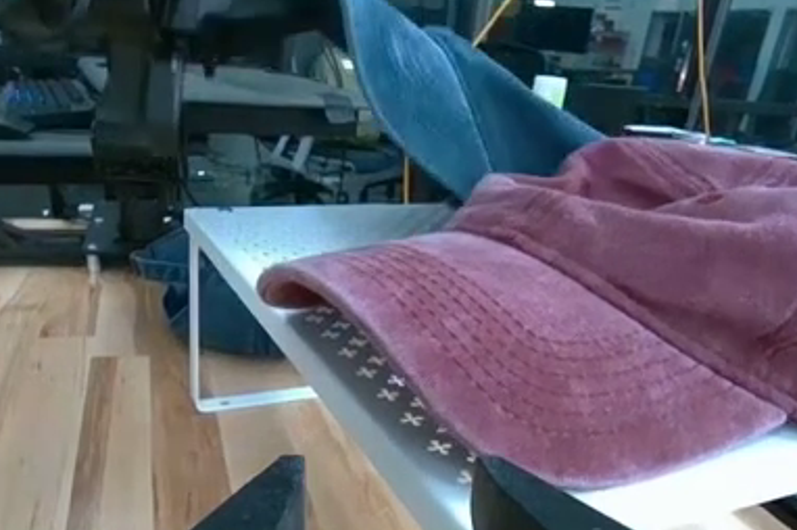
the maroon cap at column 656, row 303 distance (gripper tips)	13.7 centimeters.
